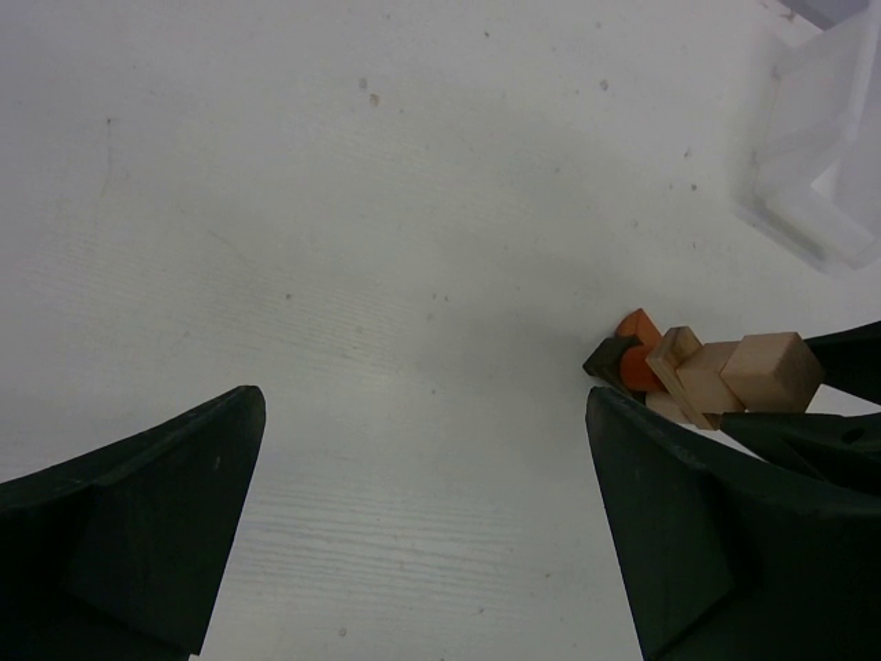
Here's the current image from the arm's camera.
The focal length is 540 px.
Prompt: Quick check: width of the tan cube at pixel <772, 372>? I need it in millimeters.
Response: 49 mm.

